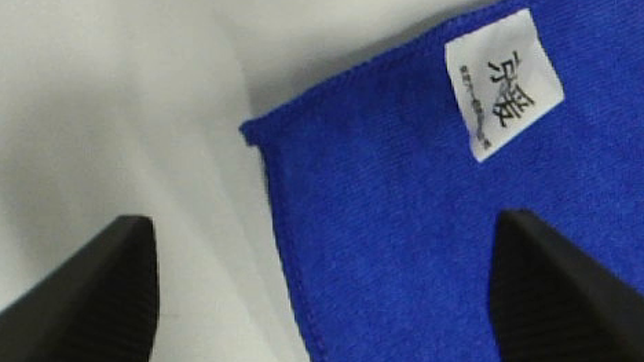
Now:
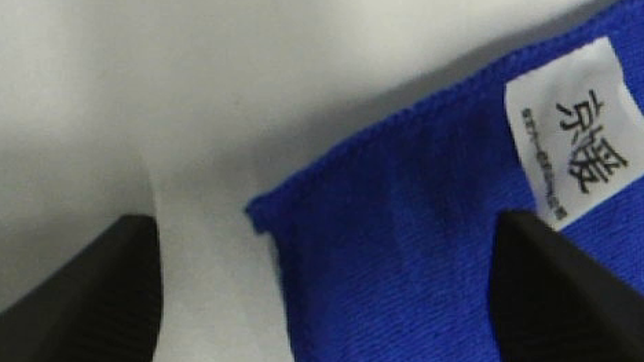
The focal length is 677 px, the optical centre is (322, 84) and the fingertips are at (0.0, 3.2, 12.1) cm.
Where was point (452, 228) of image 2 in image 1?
[405, 160]
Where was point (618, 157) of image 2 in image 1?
[527, 98]
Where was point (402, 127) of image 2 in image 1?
[362, 77]
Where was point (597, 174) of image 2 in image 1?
[512, 112]
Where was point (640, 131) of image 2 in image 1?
[550, 81]
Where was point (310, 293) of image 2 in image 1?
[292, 206]
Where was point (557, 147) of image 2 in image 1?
[487, 96]
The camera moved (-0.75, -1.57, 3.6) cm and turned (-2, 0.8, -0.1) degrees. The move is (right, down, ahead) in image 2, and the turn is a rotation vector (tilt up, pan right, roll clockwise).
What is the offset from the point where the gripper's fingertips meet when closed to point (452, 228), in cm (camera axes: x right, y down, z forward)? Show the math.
Match in image 1: (405, 160)
Lens distortion: small
Corrected for the turn = (405, 160) rotated by (2, -0.8, 0.1) degrees = (395, 136)
Shift in y = 136 - 228 = -92 px
Pixels from centre = 136 - 84 = 52 px
Depth = (focal length * move down - pixels from centre * move ahead) / shift = (677 * (-1.57) - 52 * 3.6) / (-92) = (-1062.89 - 187.2) / (-92) = -1250.09 / (-92) = 13.6 cm
Right of the camera = (x - centre x) * depth / focal length = (452 - 322) * 13.6 / 677 = 2.6 cm
Down from the camera = (y - centre y) * depth / focal length = (228 - 84) * 13.6 / 677 = 2.9 cm
From the fingertips = (right, down, depth) - fingertips = (2.6, 2.9, 13.6) - (0.0, 3.2, 12.1) = (2.6, -0.3, 1.5) cm
Is that point where the fingertips would close? maybe
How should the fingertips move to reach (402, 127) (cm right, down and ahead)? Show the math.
Match in image 1: (362, 77)
Lens distortion: small
Corrected for the turn = (362, 77) rotated by (2, -0.8, 0.1) degrees = (353, 53)
Shift in y = 53 - 127 = -74 px
Pixels from centre = 53 - 84 = -31 px
Depth = (focal length * move down - pixels from centre * move ahead) / shift = (677 * (-1.57) - (-31) * 3.6) / (-74) = (-1062.89 - (-111.6)) / (-74) = -951.29 / (-74) = 12.9 cm
Right of the camera = (x - centre x) * depth / focal length = (402 - 322) * 12.9 / 677 = 1.5 cm
Down from the camera = (y - centre y) * depth / focal length = (127 - 84) * 12.9 / 677 = 0.8 cm
From the fingertips = (right, down, depth) - fingertips = (1.5, 0.8, 12.9) - (0.0, 3.2, 12.1) = (1.5, -2.4, 0.8) cm
Is that point where the fingertips would close? no
